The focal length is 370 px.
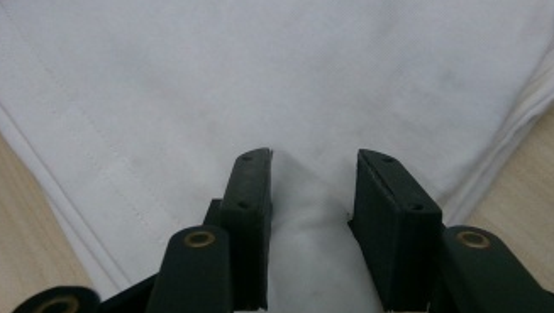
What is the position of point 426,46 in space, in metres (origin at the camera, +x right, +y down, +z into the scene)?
(0.047, -0.034, 0.114)

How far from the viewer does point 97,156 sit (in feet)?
0.360

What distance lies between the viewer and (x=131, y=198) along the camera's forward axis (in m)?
0.105

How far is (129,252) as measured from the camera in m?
0.087

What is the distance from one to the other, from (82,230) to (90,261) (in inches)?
0.53

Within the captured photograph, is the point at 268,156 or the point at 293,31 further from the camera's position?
the point at 293,31

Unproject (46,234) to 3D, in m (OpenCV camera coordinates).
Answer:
(-0.079, 0.027, 0.126)

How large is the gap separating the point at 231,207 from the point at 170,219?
2.8 centimetres

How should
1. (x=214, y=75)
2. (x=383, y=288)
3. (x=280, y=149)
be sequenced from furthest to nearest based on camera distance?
(x=214, y=75) → (x=280, y=149) → (x=383, y=288)

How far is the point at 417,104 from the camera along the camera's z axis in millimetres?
109

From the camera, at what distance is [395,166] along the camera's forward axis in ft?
0.266

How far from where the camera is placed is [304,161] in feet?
0.304

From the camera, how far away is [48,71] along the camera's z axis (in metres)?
0.117

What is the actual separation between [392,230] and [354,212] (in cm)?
1.8

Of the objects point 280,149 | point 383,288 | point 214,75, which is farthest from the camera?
point 214,75

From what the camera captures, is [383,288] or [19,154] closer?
[383,288]

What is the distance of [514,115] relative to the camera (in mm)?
108

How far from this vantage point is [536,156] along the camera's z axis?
0.379 feet

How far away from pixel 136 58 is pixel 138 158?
0.033m

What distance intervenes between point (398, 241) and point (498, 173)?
69 mm

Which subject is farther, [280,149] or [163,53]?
[163,53]

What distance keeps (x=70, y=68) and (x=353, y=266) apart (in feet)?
0.343

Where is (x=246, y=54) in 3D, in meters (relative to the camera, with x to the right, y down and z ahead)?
(-0.010, -0.032, 0.117)
